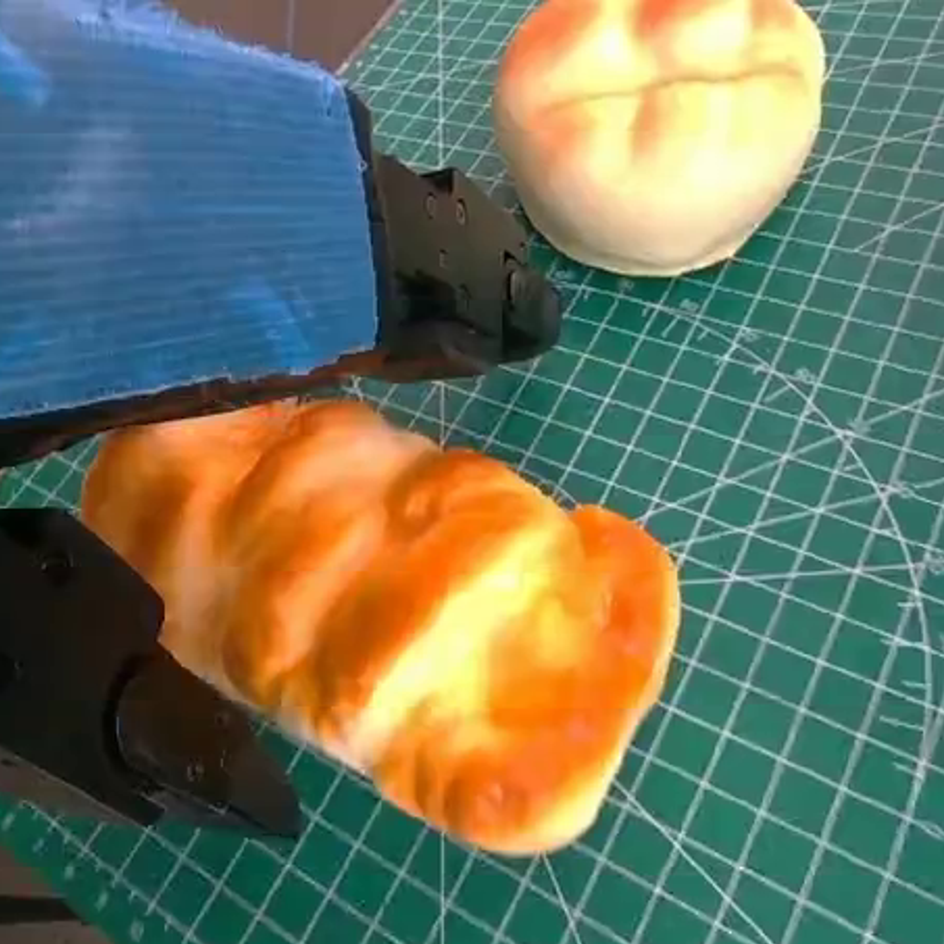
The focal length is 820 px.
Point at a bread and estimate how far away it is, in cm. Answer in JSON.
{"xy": [457, 634], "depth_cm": 12.4}
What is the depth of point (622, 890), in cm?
13.6
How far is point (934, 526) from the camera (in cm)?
15.3
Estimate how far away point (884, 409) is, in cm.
16.7
